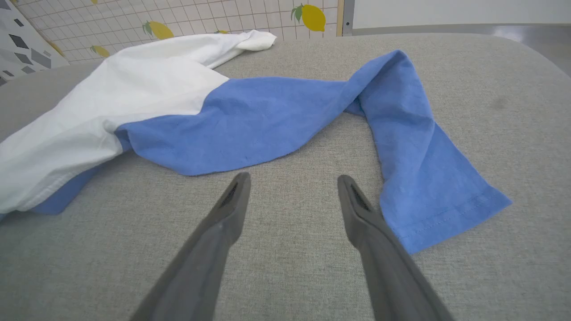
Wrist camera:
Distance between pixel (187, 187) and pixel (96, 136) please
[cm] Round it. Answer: 10 cm.
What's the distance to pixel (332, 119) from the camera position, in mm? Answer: 201 mm.
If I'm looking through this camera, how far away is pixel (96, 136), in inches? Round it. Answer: 8 in.
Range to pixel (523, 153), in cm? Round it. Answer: 19 cm.
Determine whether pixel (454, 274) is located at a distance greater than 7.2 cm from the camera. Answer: Yes.
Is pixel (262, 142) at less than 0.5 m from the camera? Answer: Yes.
